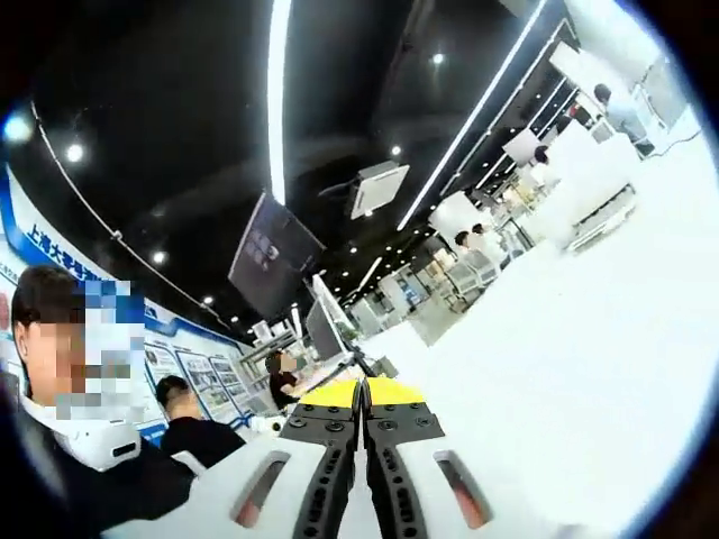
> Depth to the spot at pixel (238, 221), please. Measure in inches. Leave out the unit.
107.8
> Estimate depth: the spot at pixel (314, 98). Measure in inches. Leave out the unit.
74.8
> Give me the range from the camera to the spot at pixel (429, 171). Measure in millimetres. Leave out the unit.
4419
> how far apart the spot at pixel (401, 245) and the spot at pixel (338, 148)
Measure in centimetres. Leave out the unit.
341.3
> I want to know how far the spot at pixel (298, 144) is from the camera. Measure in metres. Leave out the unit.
2.337
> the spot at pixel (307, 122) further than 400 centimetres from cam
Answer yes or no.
no
